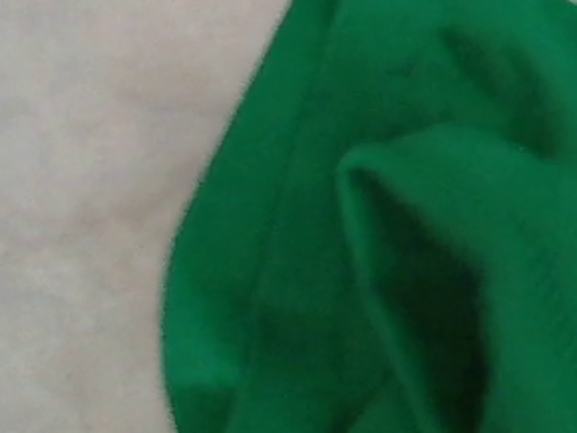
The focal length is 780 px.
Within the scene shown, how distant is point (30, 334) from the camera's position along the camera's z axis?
0.588 ft

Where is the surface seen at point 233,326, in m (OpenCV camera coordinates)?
(-0.012, 0.025, 0.180)

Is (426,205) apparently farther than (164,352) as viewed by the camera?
No

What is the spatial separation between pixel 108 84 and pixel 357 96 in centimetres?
5.4

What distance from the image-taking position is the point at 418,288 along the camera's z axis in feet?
0.549

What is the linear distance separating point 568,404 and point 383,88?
7.8cm

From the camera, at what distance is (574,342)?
0.159 m

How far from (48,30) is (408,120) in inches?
3.15

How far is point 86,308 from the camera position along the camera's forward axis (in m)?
0.180

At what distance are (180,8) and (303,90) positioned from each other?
3.2cm

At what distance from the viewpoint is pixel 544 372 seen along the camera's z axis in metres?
0.157

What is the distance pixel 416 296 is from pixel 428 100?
4.4 centimetres

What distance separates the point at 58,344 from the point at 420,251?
8.3 centimetres

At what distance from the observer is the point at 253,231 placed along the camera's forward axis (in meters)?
0.178

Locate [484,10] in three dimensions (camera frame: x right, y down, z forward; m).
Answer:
(0.044, -0.046, 0.170)

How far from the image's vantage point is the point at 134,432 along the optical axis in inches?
7.31

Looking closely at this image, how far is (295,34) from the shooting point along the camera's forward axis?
0.173m

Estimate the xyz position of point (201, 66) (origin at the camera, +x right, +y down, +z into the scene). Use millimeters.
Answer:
(-19, -33, 173)

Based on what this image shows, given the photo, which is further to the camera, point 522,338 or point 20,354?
point 20,354

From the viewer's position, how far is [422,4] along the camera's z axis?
17.1 centimetres
